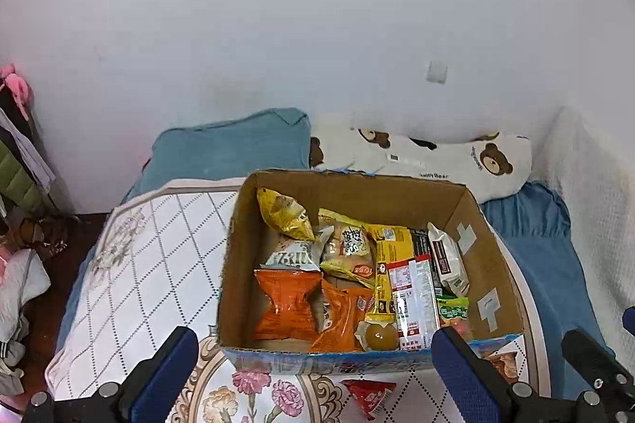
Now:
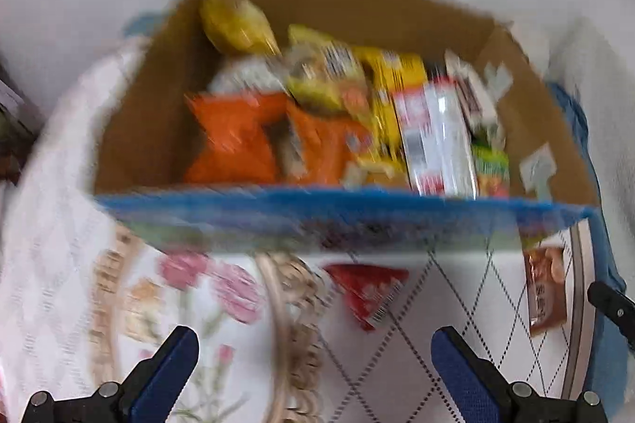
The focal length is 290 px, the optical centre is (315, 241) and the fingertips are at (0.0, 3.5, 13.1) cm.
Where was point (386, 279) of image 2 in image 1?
[381, 389]
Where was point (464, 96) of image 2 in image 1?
[439, 258]
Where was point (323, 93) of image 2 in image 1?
[342, 268]
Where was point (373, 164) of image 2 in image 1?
[374, 317]
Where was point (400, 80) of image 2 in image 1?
[394, 251]
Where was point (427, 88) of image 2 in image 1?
[411, 264]
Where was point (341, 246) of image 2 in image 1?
[353, 370]
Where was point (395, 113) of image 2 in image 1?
[389, 281]
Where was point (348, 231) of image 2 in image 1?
[358, 365]
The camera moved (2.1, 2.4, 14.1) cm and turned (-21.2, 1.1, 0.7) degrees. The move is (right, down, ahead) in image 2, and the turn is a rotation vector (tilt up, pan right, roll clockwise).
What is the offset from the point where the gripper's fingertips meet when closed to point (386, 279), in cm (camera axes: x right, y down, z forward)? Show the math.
In image 1: (381, 389)
Lens distortion: too large to triangulate
Depth ~ 22.3 cm
Right of the camera ~ 5.6 cm
Down from the camera ~ 3.1 cm
Offset = (right, down, depth) - fingertips = (5.6, 3.1, 22.3) - (0.0, 3.5, 13.1) = (5.6, -0.4, 9.2) cm
Between the fingers? no
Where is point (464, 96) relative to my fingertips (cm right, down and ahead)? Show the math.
In image 1: (439, 258)
Lens distortion: too large to triangulate
Depth ~ 22.6 cm
Right of the camera ~ 14.3 cm
Down from the camera ~ -13.9 cm
Offset = (right, down, depth) - fingertips = (14.3, -13.9, 22.6) - (0.0, 3.5, 13.1) = (14.3, -17.4, 9.5) cm
Between the fingers? no
